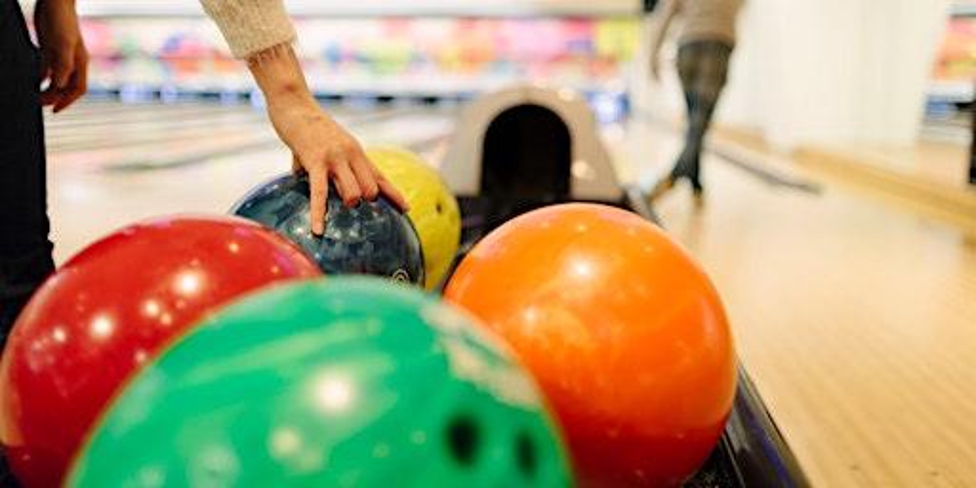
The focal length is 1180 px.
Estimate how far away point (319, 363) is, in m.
0.946
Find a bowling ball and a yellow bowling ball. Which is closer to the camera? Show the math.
Bowling ball: at (342, 233), depth ≈ 131.6 cm
Yellow bowling ball: at (424, 206), depth ≈ 154.4 cm
Depths: 131.6 < 154.4
Answer: bowling ball
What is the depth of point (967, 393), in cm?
146.6
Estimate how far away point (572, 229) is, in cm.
118.3
